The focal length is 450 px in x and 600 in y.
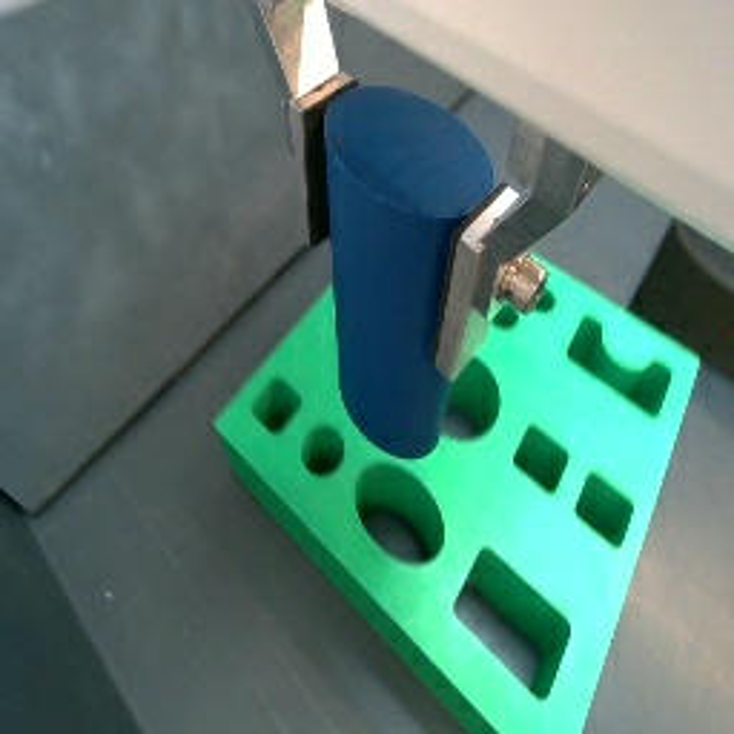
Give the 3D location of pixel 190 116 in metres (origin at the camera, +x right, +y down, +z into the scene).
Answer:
(-0.134, -0.152, 0.356)

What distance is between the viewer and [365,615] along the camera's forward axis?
0.267m

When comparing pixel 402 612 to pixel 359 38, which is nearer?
pixel 402 612

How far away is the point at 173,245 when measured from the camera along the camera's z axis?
1.152ft

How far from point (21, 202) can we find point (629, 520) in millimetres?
408

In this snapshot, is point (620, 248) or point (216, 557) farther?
point (620, 248)

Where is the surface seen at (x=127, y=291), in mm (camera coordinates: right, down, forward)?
(-172, -44, 333)

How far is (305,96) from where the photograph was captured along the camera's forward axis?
5.42 inches

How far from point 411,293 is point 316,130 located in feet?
0.161

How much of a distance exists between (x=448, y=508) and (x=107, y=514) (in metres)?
0.231

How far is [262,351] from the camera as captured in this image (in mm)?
370

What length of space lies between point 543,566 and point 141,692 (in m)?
0.235

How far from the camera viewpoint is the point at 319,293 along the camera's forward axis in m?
0.398

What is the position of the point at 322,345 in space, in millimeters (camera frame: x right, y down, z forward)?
(-25, -13, 309)

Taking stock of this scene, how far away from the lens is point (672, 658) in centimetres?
26.6

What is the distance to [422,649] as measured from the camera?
0.223 meters

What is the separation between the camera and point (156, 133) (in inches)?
13.47

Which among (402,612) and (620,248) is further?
(620,248)

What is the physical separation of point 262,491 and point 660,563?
0.858 ft

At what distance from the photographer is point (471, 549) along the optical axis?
0.245m

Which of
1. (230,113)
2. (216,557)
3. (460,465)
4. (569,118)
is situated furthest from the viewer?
(230,113)

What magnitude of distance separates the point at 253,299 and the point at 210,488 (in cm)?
13.6

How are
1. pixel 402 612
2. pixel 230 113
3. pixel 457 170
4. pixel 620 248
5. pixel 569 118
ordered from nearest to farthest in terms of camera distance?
1. pixel 569 118
2. pixel 457 170
3. pixel 402 612
4. pixel 230 113
5. pixel 620 248
